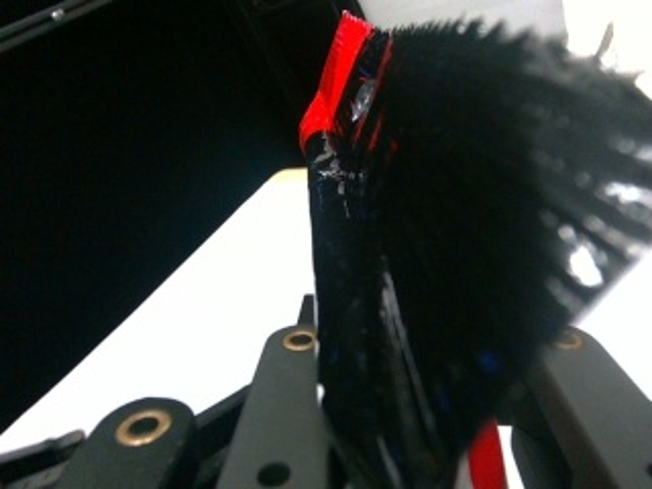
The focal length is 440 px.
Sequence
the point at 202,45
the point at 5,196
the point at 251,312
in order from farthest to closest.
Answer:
the point at 202,45
the point at 5,196
the point at 251,312

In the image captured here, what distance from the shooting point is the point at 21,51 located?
101.4cm

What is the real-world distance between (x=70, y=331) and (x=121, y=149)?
474mm

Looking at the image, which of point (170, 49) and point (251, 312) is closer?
point (251, 312)

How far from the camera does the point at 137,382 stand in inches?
19.49

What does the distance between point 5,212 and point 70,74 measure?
34.6cm

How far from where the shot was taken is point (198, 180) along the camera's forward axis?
131.2 centimetres

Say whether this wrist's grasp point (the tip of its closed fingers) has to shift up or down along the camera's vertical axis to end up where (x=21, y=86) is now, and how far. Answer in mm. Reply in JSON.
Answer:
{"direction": "up", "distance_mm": 351}

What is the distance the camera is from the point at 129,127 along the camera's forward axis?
1.172 m

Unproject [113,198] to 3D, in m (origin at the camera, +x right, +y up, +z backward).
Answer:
(-0.540, 0.117, -1.181)

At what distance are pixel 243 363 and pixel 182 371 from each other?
7.7 centimetres

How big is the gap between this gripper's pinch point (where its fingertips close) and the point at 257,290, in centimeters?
43.2

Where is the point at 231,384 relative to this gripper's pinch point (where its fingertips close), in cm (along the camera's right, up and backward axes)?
(-10.7, -12.5, -31.6)

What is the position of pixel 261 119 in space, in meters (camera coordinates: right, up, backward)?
(-0.195, 0.387, -1.388)

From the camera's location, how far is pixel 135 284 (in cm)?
125.2

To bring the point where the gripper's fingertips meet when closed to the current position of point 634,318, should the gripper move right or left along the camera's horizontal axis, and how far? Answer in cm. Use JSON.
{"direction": "right", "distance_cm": 19.6}

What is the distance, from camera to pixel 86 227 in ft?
3.780

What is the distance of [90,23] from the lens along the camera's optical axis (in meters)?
1.074

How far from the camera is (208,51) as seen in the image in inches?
49.28

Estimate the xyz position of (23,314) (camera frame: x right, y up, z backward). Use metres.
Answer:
(-0.707, -0.165, -1.102)

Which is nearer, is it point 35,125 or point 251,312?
point 251,312

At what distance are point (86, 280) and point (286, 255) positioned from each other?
828mm

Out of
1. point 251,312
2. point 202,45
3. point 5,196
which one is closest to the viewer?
point 251,312

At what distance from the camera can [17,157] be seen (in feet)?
3.420

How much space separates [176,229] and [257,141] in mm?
363

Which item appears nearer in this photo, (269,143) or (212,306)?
(212,306)

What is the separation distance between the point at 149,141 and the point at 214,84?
24.7 cm
